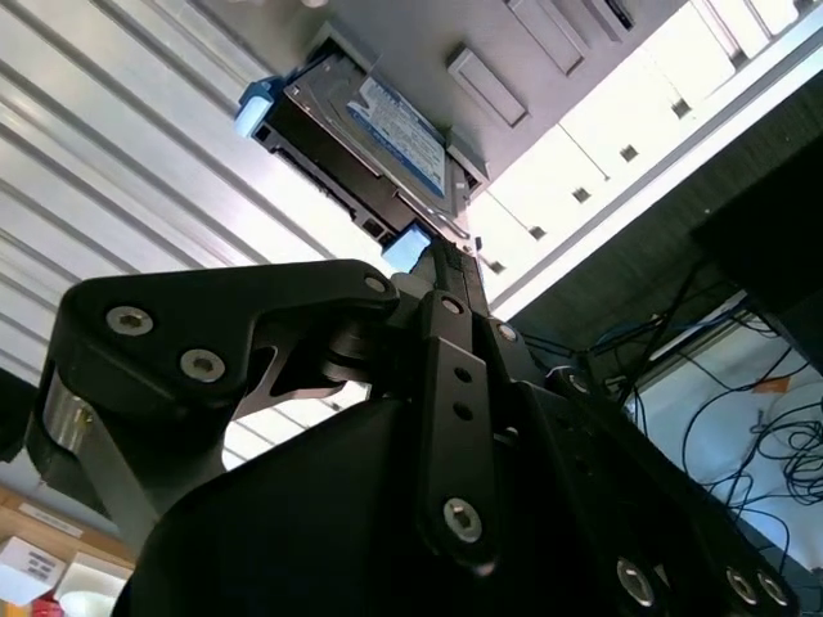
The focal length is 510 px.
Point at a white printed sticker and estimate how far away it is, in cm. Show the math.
Pixel: (387, 116)
Edges: (360, 89), (444, 174)
Apparent size = sqrt((444 - 360)^2 + (174 - 89)^2) = 120 px
True size: about 5.8 cm
Depth = focal length * true size / apparent size = 510 * 5.8 / 120 = 24.6 cm
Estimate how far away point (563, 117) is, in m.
0.326
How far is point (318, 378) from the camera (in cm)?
11.3
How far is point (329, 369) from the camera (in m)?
0.113
